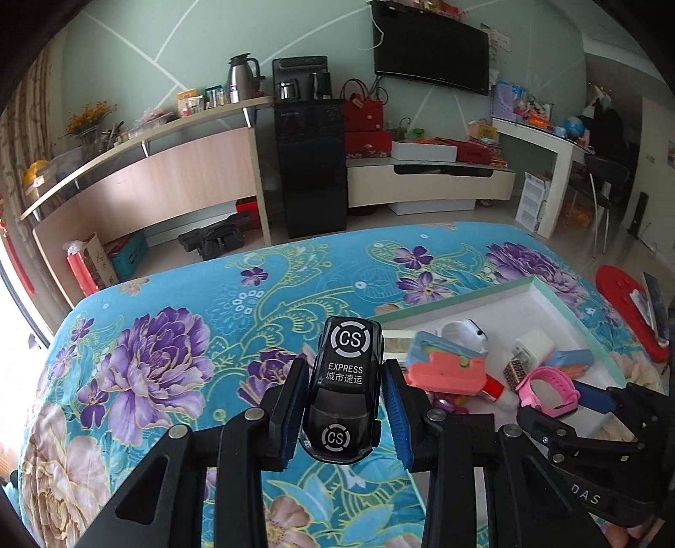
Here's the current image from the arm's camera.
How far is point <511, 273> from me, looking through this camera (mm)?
Approximately 362 mm.
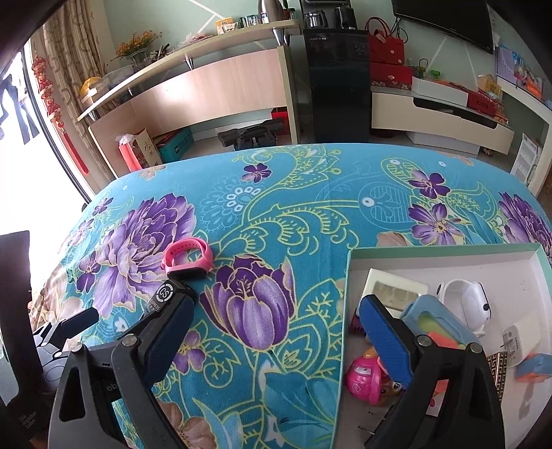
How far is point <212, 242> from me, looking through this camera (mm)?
Approximately 229 mm.
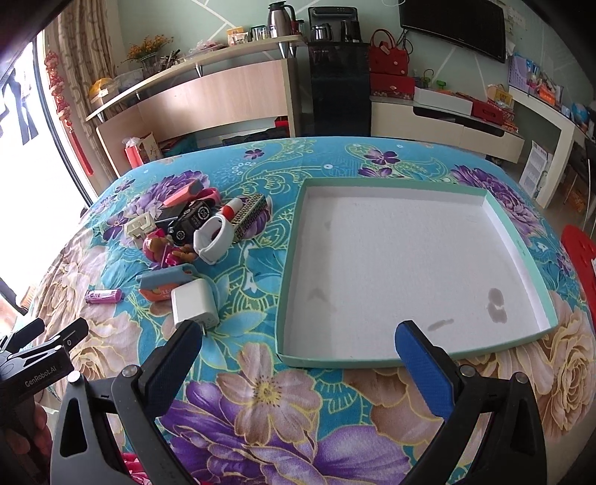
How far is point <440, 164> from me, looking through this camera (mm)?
Approximately 345 mm.
